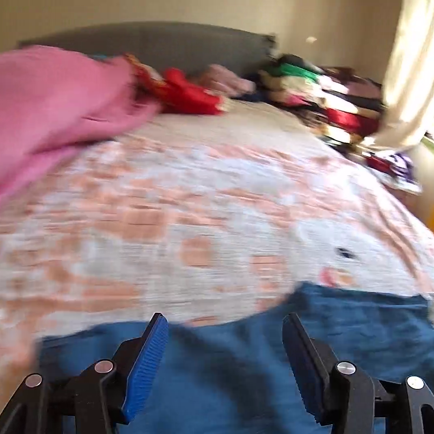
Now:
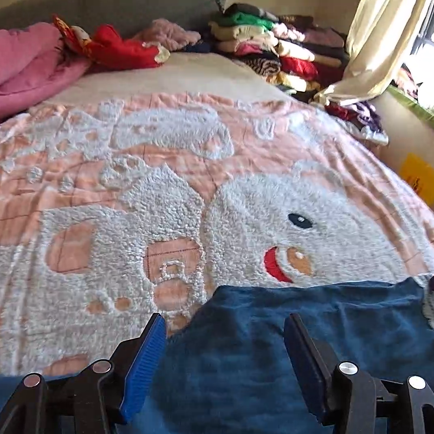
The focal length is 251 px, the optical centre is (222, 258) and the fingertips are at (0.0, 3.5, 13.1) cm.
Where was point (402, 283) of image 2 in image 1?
[412, 297]
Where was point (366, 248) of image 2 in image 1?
[390, 274]
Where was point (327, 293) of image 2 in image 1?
[345, 298]
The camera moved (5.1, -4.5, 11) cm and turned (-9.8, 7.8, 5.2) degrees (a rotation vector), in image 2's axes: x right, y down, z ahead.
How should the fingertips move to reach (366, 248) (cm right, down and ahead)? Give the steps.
Same point in image 1: (390, 274)
Lens distortion: too large to triangulate
Depth by eye ≈ 26.4 cm
Right of the camera ≈ 17.2 cm
Down from the camera ≈ -1.2 cm
From the fingertips = (right, down, depth) - fingertips = (17.2, -1.2, 26.4) - (0.0, 3.5, 13.1) = (17.2, -4.7, 13.3) cm
Is that point where the fingertips would close? no
